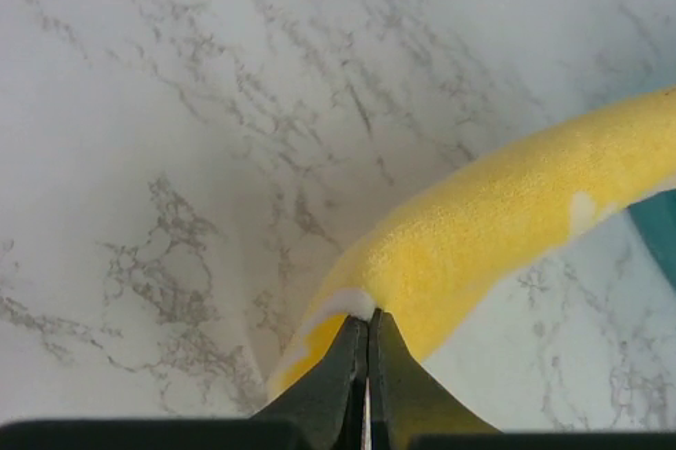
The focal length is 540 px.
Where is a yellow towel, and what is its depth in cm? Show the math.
Location: (536, 194)
Edge pixels: (479, 160), (537, 256)
Size in pixels = √((537 − 479)² + (256 − 160)²) = 112 px
Real size ≈ 4.1 cm
Depth = focal length × real size / size in pixels = 540 × 4.1 / 112 = 19.8 cm
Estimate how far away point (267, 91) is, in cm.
36.7
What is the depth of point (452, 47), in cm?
44.3
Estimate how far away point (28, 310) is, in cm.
28.9
